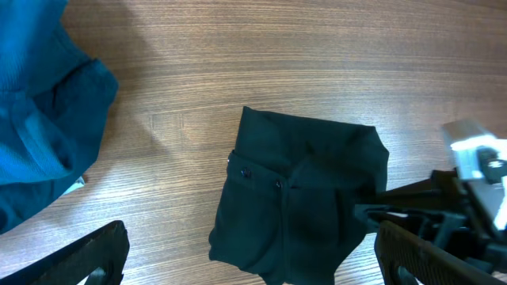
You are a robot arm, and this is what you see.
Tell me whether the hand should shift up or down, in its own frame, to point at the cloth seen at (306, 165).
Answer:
down
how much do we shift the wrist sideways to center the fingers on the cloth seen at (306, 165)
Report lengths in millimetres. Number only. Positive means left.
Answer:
-56
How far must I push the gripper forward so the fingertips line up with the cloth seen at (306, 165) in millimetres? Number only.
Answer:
163
